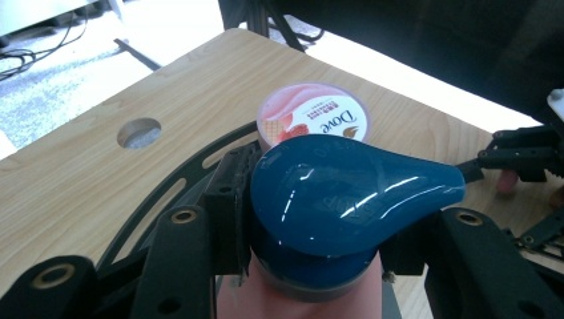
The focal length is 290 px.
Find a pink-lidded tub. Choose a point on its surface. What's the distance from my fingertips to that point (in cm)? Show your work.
Where the fingertips would meet: pixel (306, 178), depth ≈ 11.4 cm
Pink-lidded tub: pixel (307, 108), depth ≈ 25.0 cm
Ahead = object depth − fingertip depth = 25.0 − 11.4 = 13.6 cm
Right of the fingertips ≈ 1.3 cm
Down from the fingertips ≈ -5.2 cm
Distance = √(ahead² + right² + down²) = √(13.6² + 1.3² + (-5.2)²) = 14.6 cm
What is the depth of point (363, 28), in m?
1.21
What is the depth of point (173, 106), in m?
0.36
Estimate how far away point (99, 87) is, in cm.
134.2
